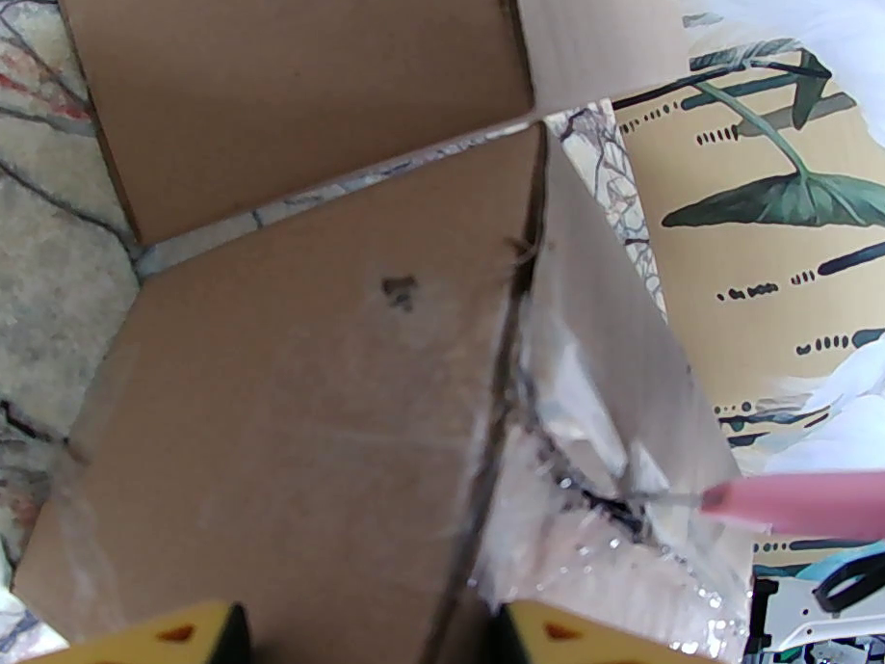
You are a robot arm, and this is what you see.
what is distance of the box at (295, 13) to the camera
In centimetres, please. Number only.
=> 14.9
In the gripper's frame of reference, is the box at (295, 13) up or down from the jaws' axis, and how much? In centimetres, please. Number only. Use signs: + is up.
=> 8.1
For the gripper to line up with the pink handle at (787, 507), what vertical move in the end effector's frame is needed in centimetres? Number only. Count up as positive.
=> 1.4
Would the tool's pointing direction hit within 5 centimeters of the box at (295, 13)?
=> No.
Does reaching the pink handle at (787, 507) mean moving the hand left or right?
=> right
